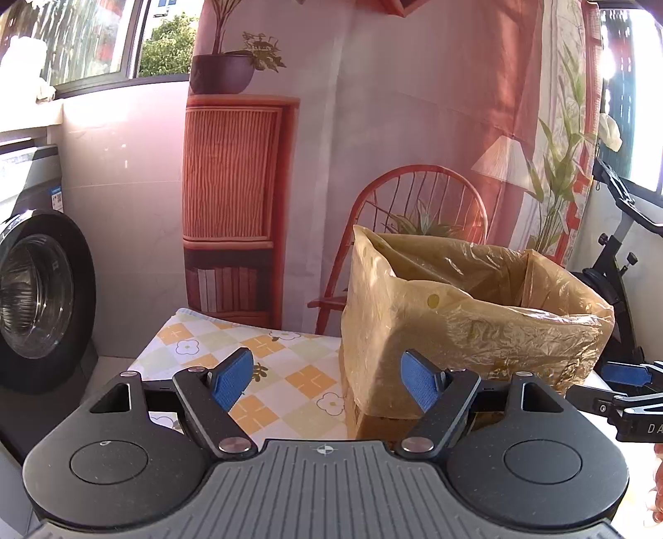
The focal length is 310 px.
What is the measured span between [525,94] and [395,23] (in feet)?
1.326

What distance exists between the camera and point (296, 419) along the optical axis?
367mm

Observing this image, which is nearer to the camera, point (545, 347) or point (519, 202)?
point (545, 347)

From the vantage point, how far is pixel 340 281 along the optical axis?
2.331ft

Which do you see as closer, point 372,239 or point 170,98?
point 372,239

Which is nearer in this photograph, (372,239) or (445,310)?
(445,310)

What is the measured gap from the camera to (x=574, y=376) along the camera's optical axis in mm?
259

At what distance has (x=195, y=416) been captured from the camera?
7.0 cm

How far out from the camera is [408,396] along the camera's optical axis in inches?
10.11

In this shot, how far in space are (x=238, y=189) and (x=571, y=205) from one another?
1035mm

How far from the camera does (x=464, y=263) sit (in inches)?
16.06

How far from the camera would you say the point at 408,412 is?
0.870 ft

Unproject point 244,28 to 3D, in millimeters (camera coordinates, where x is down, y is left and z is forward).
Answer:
(-457, 147, 410)

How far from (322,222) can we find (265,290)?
0.188 m

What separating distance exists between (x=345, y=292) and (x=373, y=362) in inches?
18.79

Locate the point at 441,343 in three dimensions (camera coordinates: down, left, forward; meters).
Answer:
(0.049, -0.092, 0.231)

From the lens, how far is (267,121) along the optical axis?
50.0 cm

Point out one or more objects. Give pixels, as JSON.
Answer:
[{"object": "checkered flower-pattern cloth", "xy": [257, 365]}, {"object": "washing machine", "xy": [37, 299]}, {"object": "exercise bike", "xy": [622, 232]}]
